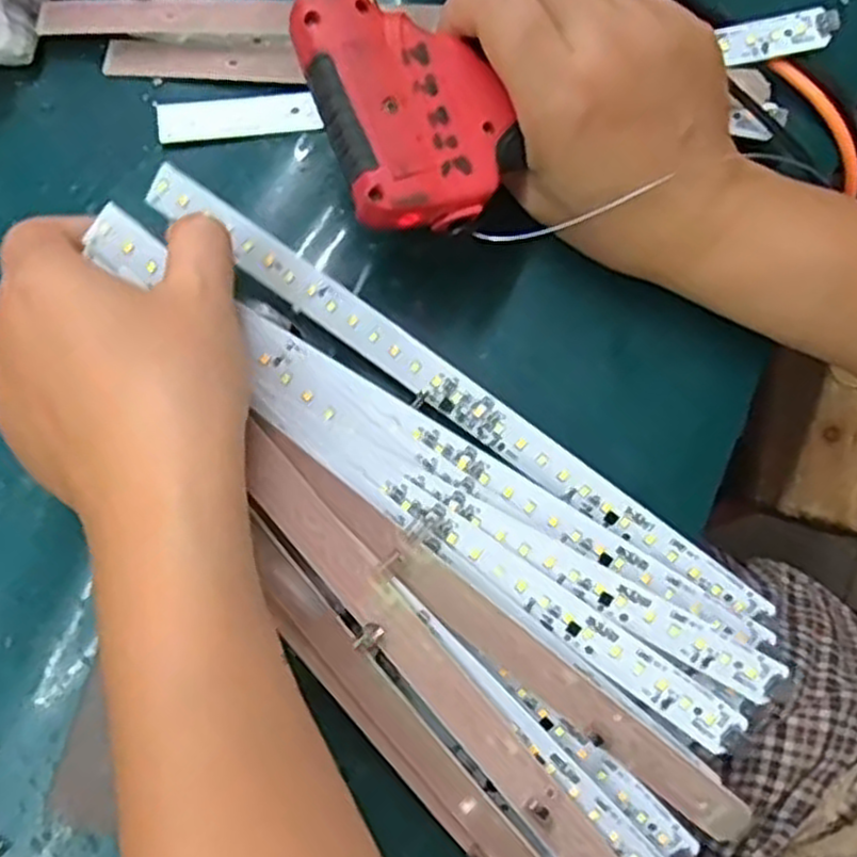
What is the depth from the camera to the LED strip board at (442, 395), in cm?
31.0
